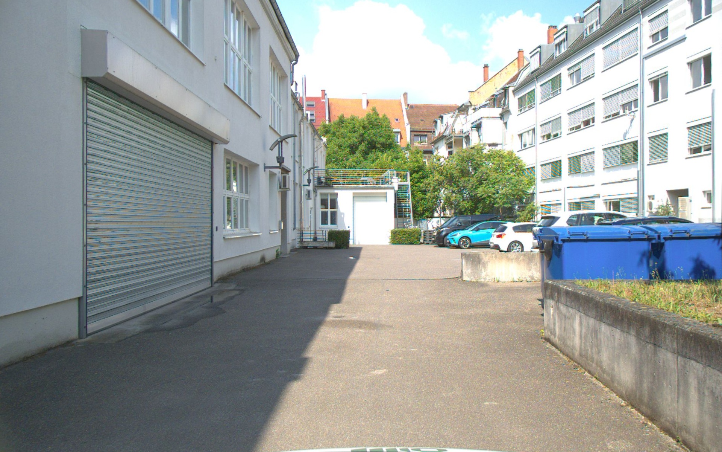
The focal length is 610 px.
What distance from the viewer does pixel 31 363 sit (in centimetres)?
656

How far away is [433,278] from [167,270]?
21.4ft

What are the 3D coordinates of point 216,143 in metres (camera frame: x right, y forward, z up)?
(-3.52, 14.17, 1.76)

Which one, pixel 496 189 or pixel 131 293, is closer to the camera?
pixel 131 293

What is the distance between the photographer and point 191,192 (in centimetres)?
1266

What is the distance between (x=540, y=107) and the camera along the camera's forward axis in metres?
49.1

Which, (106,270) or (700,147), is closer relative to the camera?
(106,270)

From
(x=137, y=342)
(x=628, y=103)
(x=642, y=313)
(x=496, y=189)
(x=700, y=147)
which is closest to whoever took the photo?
(x=642, y=313)

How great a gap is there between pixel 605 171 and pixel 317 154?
21.9m

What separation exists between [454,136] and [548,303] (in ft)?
212

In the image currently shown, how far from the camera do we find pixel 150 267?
1022 cm

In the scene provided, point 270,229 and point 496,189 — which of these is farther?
point 496,189

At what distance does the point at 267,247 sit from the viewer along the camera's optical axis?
2147 centimetres

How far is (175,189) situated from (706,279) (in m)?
8.96

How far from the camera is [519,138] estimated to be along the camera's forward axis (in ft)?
181

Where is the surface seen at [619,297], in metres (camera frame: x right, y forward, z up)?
(2.37, 5.68, -0.66)

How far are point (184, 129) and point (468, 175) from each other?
4080 cm

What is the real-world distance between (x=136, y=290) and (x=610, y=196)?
33964 mm

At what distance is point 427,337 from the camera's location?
25.9ft

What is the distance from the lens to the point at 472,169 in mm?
51652

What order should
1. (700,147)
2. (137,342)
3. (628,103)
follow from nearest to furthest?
(137,342), (700,147), (628,103)

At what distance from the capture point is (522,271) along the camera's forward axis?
1494 cm

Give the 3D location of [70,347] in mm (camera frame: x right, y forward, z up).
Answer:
(-3559, 7285, -1433)
